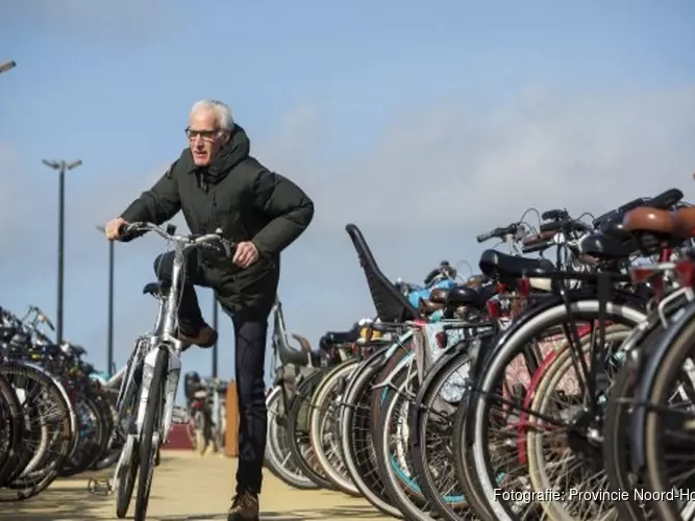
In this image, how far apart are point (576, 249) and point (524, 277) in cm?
107

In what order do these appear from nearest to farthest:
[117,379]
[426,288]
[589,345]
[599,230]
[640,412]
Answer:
[640,412] < [589,345] < [599,230] < [426,288] < [117,379]

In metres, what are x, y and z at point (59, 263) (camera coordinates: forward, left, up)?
(44.34, 6.73, -0.06)

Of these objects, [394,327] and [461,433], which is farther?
[394,327]

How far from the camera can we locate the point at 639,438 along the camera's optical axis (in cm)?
493

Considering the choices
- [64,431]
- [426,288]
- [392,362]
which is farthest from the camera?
[64,431]

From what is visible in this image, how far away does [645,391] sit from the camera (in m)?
4.93

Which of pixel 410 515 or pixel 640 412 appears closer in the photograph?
pixel 640 412

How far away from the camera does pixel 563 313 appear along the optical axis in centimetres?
606

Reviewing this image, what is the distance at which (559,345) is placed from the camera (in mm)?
6219

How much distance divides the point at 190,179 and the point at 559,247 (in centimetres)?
236

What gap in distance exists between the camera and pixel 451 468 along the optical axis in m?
7.89

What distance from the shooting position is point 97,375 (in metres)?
23.1

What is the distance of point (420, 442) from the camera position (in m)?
7.73

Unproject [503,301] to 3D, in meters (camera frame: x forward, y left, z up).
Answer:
(7.56, -0.62, -0.16)

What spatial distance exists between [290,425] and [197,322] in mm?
3452

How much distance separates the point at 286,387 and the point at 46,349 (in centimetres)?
241

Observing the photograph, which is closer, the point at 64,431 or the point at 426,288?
the point at 426,288

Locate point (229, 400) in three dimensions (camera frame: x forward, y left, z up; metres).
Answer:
(29.37, 1.83, -2.17)

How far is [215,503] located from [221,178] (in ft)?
11.6

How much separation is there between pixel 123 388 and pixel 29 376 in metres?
4.22

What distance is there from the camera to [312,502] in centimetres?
1207

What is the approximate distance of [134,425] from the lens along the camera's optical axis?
8122mm
